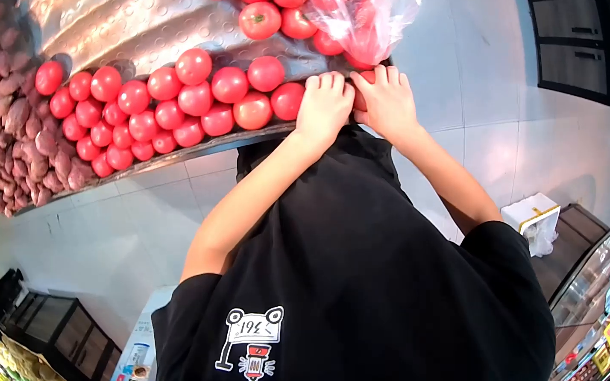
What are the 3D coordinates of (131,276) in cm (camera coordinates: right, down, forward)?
(-146.0, 73.7, 178.3)

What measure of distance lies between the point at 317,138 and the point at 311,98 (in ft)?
0.23

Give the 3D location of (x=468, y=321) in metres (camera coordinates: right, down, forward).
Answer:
(0.140, 0.112, 0.173)

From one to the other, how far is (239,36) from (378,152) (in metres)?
0.35

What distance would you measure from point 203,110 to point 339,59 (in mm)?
297

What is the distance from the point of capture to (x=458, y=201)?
37.8 cm

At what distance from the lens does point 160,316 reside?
1.010ft

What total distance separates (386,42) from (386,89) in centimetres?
8.9

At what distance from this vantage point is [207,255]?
0.36m

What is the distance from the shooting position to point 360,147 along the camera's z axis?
1.696 ft

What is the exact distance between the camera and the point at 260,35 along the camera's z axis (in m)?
0.37

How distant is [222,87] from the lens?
43.1 centimetres

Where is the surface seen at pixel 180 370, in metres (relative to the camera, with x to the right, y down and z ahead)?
(-0.125, 0.182, 0.196)

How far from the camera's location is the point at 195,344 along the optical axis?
221 millimetres

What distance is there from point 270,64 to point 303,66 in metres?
0.07

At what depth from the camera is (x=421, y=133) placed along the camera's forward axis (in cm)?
40.3

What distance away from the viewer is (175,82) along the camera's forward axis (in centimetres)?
41.9

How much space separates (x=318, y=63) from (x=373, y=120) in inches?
6.38
